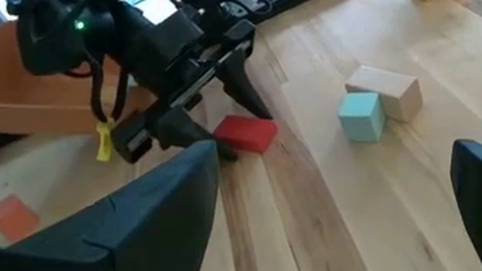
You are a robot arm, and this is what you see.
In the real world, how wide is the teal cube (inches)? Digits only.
1.5
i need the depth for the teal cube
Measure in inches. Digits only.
14.3
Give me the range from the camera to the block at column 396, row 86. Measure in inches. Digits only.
14.7
